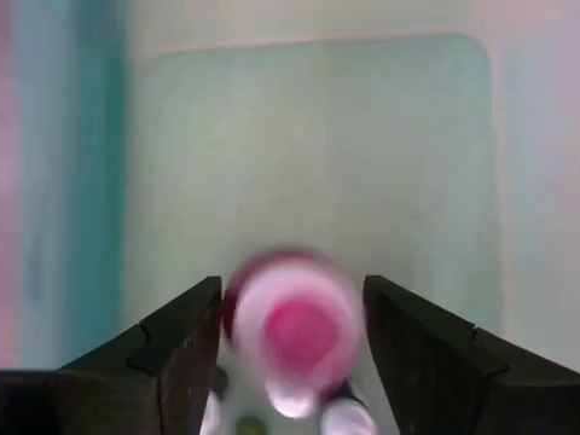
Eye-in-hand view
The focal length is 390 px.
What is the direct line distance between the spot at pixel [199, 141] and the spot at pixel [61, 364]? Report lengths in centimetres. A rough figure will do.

12cm

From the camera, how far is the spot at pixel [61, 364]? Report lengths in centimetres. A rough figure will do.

17cm

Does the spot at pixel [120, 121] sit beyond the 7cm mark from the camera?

Yes

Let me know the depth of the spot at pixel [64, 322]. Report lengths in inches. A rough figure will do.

7in

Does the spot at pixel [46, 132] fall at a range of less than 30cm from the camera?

Yes

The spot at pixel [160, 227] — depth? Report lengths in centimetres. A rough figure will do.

17cm

